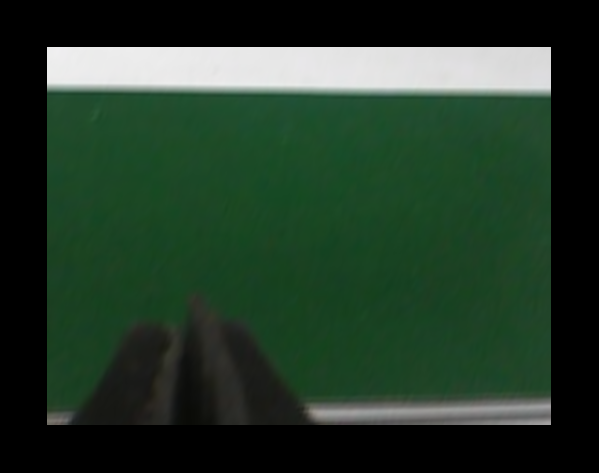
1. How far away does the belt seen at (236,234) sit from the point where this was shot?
Roughly 347 mm from the viewpoint.
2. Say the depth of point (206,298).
The depth is 327 mm.
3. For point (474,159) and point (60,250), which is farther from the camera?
Point (474,159) is the farther one.
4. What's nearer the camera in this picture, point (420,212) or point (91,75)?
Point (420,212) is in front.
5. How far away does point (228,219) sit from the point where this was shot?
It's roughly 351 mm from the lens.
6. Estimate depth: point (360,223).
364 mm from the camera.
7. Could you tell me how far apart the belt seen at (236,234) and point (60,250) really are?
Roughly 67 mm.
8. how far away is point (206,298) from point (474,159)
About 142 mm.
